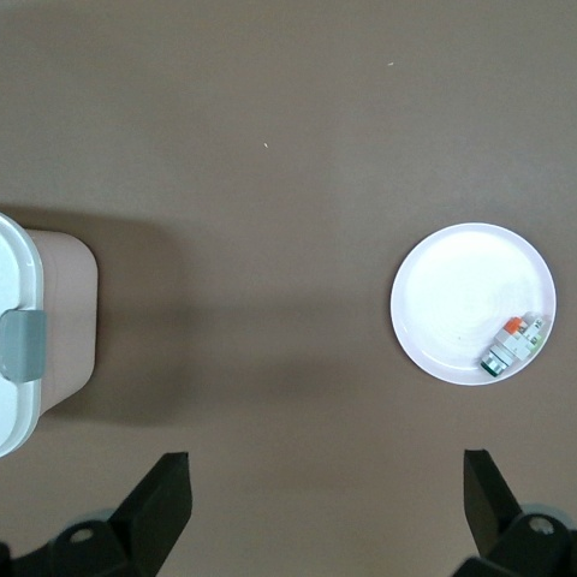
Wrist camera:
Prompt: to get to the white plate at pixel <473, 275>, which way does the gripper go and how far on each axis
(in centimeters)
Response: 14.8 cm right, 3.3 cm up and 37.7 cm forward, gripper frame.

Prompt: The gripper needs to line up with the grey latch at pixel <22, 341>; what side-to-side move does that take (centimeters)?
Response: Roughly 28.4 cm left for the grey latch at pixel <22, 341>.

Prompt: How deep is the grey latch at pixel <22, 341> relative to the fingertips, in the gripper's pointing direction (centimeters)?
Response: About 24.7 cm, forward only.

